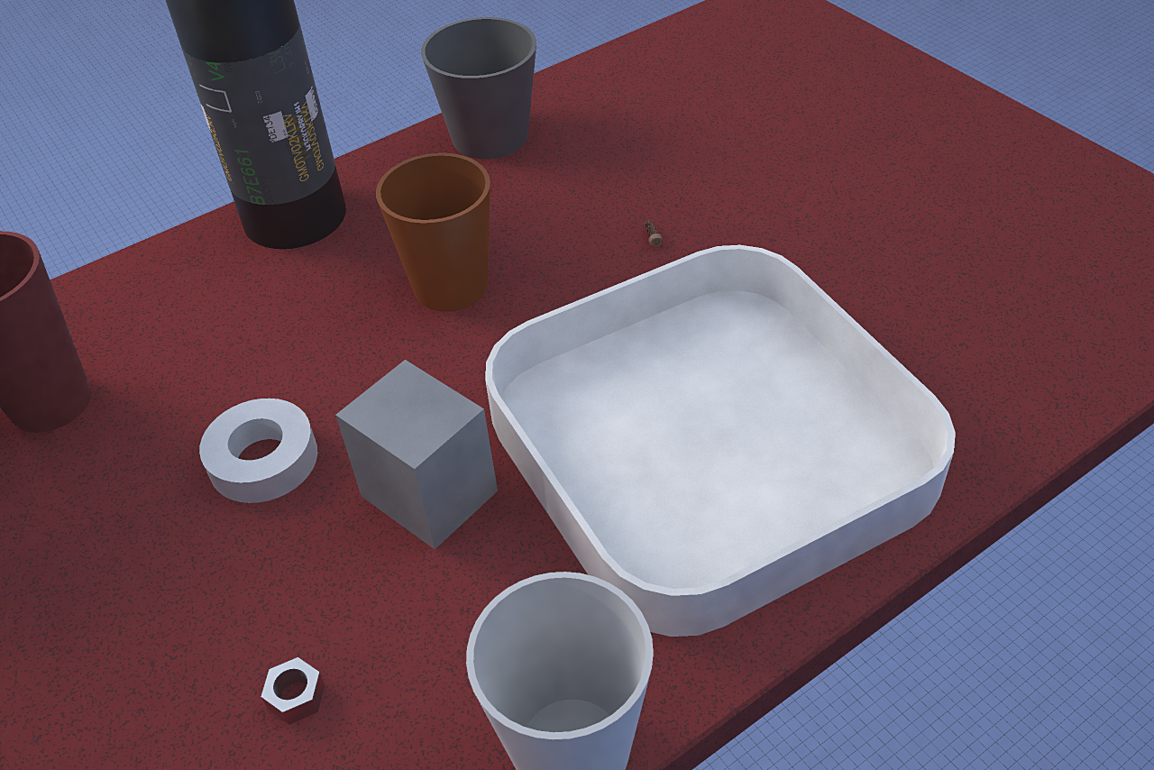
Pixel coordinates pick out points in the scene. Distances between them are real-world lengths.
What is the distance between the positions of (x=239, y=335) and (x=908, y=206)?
474 millimetres

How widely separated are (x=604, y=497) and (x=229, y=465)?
0.216m

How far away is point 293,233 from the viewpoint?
0.794m

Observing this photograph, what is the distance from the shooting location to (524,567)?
60.7 centimetres

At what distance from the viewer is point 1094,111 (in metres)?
2.450

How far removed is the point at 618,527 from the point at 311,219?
33.6cm

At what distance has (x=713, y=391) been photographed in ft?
2.244

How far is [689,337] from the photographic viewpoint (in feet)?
2.352

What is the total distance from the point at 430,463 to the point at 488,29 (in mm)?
423

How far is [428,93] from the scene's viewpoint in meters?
2.634

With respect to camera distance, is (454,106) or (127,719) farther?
(454,106)

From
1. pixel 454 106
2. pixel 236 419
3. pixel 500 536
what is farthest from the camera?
pixel 454 106

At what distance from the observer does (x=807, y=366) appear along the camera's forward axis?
694 mm

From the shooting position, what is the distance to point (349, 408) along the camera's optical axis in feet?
1.959

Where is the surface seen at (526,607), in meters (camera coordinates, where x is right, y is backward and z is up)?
(-0.022, -0.498, -0.099)

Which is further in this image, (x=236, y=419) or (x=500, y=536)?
(x=236, y=419)

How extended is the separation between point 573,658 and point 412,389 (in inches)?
6.75

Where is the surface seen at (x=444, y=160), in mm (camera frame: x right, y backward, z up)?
(-87, -730, 147)

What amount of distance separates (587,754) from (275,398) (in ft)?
1.049

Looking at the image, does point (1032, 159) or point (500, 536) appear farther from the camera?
point (1032, 159)

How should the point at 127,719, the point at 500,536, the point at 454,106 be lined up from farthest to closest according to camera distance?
the point at 454,106
the point at 500,536
the point at 127,719

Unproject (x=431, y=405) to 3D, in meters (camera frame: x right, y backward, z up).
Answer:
(-0.077, -0.596, -0.011)

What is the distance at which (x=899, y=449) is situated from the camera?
646mm
